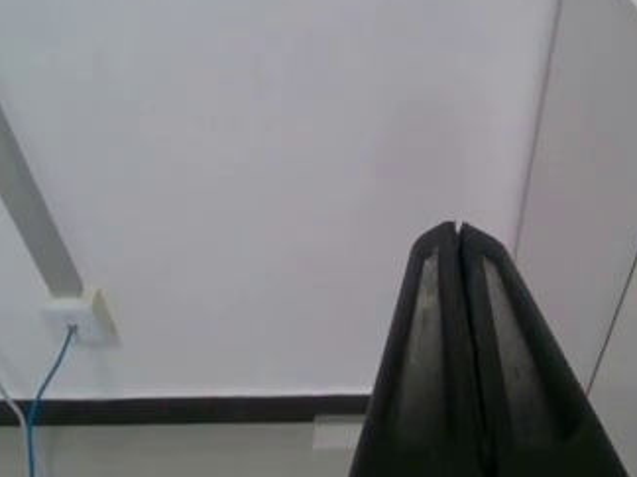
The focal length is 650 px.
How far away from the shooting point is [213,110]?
769 mm

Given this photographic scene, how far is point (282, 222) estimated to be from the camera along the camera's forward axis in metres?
0.874

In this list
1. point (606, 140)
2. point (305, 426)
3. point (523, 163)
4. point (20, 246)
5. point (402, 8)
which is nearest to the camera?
point (606, 140)

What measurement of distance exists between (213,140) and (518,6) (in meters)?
0.376

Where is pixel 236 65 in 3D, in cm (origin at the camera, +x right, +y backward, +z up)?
(-8.5, -72.9, 18.7)

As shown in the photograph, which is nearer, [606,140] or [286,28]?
[606,140]

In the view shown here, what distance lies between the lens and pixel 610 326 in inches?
20.13

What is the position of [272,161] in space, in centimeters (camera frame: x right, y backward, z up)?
(-5.3, -81.1, 9.3)

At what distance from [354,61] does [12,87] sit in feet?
1.246

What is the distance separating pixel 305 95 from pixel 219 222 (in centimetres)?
22.7

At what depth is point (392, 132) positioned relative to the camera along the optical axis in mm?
769

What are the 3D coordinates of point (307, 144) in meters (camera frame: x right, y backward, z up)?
(-0.010, -0.790, 0.112)

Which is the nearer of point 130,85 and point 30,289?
point 130,85

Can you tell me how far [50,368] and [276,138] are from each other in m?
0.610

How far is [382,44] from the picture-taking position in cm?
69.9

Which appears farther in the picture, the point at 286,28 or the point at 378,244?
the point at 378,244

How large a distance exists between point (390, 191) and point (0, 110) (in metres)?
0.457

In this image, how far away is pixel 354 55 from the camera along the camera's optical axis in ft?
2.330

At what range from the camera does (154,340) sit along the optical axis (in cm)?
105.7

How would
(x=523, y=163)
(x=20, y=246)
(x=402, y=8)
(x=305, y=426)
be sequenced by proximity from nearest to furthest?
1. (x=402, y=8)
2. (x=523, y=163)
3. (x=20, y=246)
4. (x=305, y=426)

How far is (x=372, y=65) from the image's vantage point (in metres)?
0.717

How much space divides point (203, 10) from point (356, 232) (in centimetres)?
33.6

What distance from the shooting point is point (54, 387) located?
45.50 inches
